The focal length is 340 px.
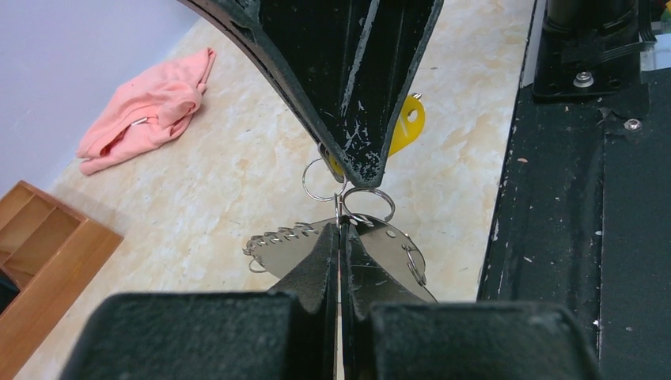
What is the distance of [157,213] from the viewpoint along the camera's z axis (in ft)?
1.35

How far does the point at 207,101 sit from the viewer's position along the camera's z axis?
529 mm

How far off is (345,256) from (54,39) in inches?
29.37

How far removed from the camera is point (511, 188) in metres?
0.25

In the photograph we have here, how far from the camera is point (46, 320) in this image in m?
0.36

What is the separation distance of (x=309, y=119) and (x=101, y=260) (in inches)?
15.54

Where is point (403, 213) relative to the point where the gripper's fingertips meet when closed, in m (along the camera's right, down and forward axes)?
(0.051, 0.000, 0.129)

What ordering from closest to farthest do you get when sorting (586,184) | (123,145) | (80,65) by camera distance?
1. (586,184)
2. (123,145)
3. (80,65)

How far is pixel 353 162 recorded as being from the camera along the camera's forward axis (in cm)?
13.7

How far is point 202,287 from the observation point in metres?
0.32

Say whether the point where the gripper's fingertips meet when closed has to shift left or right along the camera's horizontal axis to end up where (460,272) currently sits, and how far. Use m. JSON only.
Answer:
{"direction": "right", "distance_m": 0.081}

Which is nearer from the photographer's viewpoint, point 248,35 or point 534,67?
point 248,35

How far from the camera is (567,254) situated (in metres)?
0.21

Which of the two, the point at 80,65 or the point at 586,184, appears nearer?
the point at 586,184

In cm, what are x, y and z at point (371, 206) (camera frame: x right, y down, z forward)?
(2.6, 1.4, 29.3)

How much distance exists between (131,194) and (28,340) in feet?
0.62

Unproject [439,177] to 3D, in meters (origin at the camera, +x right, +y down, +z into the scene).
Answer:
(0.082, -0.010, 0.283)

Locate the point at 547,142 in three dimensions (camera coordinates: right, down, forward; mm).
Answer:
(158, -36, 261)

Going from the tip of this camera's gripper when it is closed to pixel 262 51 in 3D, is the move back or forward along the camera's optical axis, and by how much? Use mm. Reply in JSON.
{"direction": "back", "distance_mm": 48}

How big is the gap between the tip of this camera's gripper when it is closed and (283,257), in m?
0.07

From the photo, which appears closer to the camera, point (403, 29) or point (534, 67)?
point (403, 29)

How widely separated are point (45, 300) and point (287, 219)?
27.6 cm

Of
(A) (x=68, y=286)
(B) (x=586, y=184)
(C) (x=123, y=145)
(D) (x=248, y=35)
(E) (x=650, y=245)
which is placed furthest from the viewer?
(C) (x=123, y=145)

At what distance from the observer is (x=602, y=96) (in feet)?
0.85

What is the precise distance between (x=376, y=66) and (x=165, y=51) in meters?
0.80

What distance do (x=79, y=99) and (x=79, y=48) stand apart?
91 mm

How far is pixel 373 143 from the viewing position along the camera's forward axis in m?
0.14
